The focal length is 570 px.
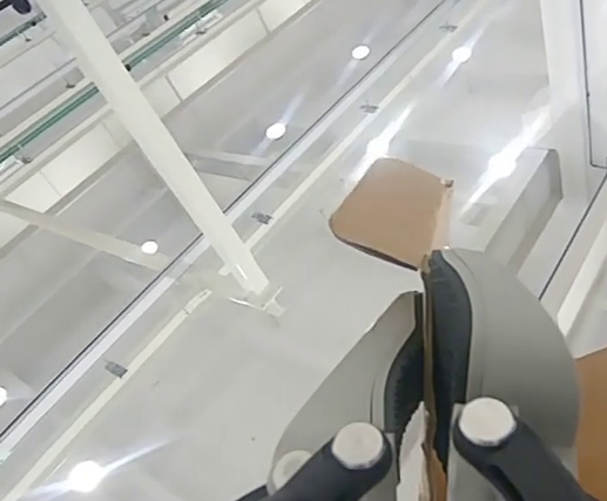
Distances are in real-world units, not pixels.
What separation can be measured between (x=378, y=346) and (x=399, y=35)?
21.596 feet

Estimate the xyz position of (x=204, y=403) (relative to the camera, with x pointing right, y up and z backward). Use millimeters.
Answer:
(-686, -1164, -4435)

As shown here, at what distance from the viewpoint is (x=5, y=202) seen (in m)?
5.290

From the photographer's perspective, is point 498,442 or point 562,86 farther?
point 562,86

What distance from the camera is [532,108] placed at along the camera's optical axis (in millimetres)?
5361

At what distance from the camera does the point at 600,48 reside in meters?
4.663

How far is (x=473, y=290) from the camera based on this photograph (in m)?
0.108

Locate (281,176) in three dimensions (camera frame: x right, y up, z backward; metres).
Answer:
(-0.109, 0.697, -5.452)

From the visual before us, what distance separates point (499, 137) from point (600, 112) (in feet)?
3.064

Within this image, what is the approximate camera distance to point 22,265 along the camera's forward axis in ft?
17.552

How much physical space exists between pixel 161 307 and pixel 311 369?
4.438 ft

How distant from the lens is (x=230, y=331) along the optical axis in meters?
4.734

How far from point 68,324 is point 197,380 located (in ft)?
4.018

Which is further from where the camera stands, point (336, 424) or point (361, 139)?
point (361, 139)

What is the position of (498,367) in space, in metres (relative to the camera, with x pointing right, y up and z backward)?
(0.037, -0.021, -0.097)

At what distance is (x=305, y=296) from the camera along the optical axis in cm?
473.2

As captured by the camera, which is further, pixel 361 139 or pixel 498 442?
pixel 361 139

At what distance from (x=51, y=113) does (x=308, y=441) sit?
568.2cm

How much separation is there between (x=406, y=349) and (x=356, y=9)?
6.944 m

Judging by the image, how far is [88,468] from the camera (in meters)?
4.370

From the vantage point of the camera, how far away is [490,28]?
19.816 ft
